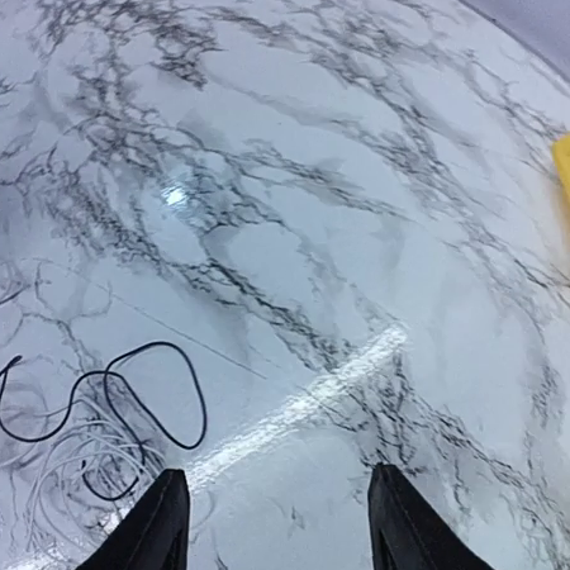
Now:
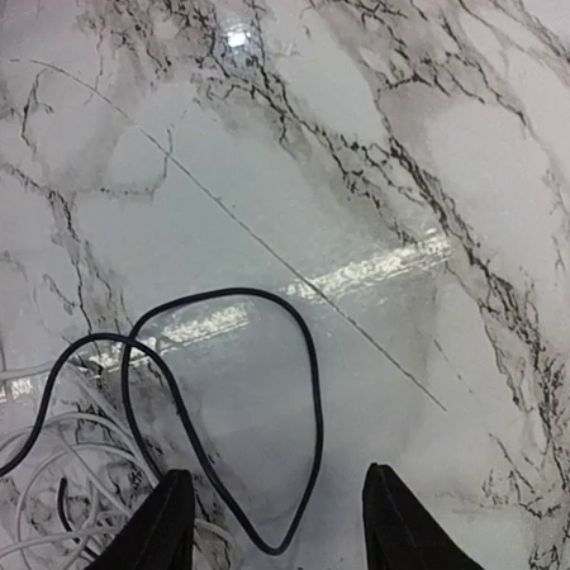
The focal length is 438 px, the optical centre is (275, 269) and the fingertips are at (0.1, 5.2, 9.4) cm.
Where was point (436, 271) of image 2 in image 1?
[243, 314]
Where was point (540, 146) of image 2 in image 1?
[293, 233]
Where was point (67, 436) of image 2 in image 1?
[84, 437]
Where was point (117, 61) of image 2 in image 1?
[77, 252]
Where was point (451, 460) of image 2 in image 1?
[276, 403]
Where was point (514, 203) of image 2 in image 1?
[281, 268]
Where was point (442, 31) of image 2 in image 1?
[231, 192]
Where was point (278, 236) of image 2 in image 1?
[166, 317]
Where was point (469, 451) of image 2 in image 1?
[286, 397]
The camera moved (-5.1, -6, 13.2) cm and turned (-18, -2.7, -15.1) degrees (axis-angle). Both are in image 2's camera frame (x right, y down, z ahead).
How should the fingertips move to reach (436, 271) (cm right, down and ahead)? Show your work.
Match in image 1: (243, 314)
Lens distortion: small
Corrected for the turn = (243, 314) rotated by (18, 2.7, 15.1) degrees = (271, 169)
Parallax in x = 271 − 436 = -165 px
Pixels from centre = 271 − 275 = -4 px
Depth = (focal length × move right − pixels from centre × move ahead) / parallax = (438 × (-5.1) − (-4) × 13.2) / (-165) = (-2233.8 − (-52.8)) / (-165) = -2181 / (-165) = 13.2 cm
Right of the camera ≈ 5.1 cm
Down from the camera ≈ 0.1 cm
From the fingertips = (right, down, depth) − fingertips = (5.1, 0.1, 13.2) − (0.1, 5.2, 9.4) = (5.0, -5.1, 3.8) cm
Between the fingers? no
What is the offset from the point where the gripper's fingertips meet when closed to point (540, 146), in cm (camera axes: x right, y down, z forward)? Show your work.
Match in image 1: (293, 233)
Lens distortion: too large to triangulate
Depth ≈ 12.9 cm
Right of the camera ≈ 9.2 cm
Down from the camera ≈ -4.3 cm
From the fingertips = (right, down, depth) − fingertips = (9.2, -4.3, 12.9) − (0.1, 5.2, 9.4) = (9.1, -9.5, 3.5) cm
Between the fingers? no
